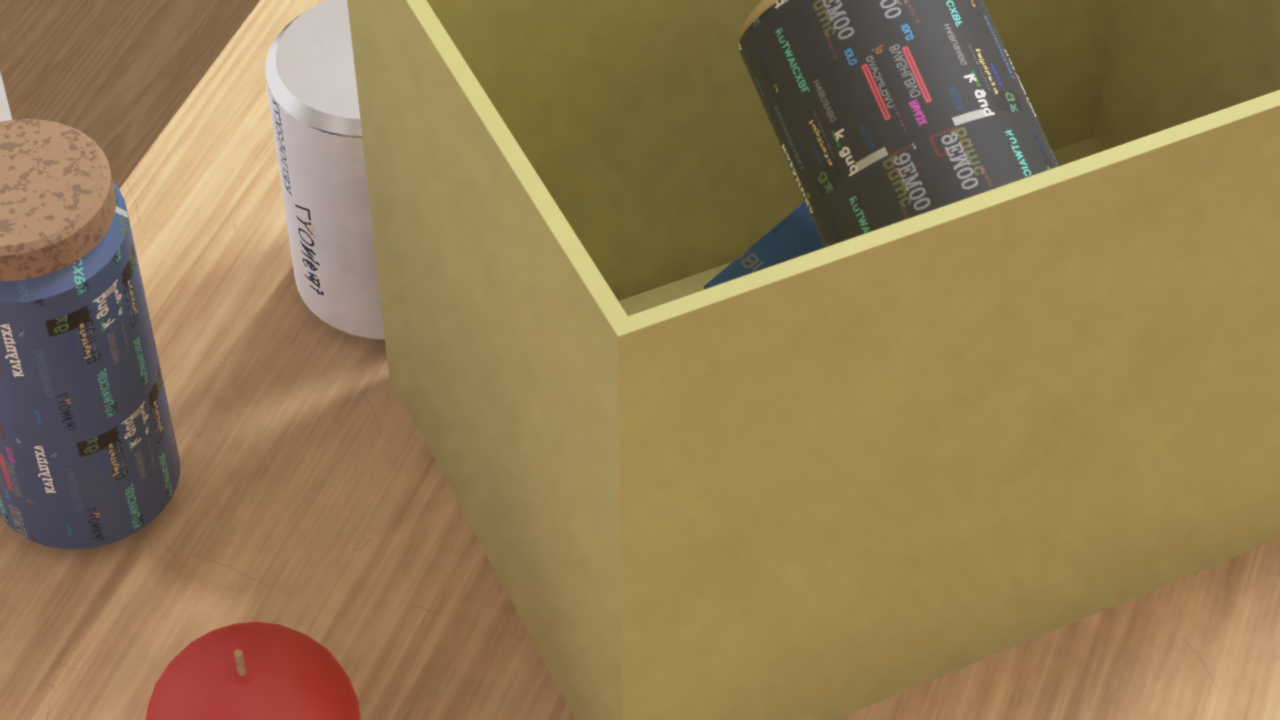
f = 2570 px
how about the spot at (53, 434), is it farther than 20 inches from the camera Yes
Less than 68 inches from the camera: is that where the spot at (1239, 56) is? Yes
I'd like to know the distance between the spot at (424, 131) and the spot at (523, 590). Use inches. Roughly 6.5 inches
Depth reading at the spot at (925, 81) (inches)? Roughly 29.5 inches
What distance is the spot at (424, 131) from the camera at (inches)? Roughly 30.0 inches
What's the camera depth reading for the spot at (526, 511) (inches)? Roughly 31.5 inches
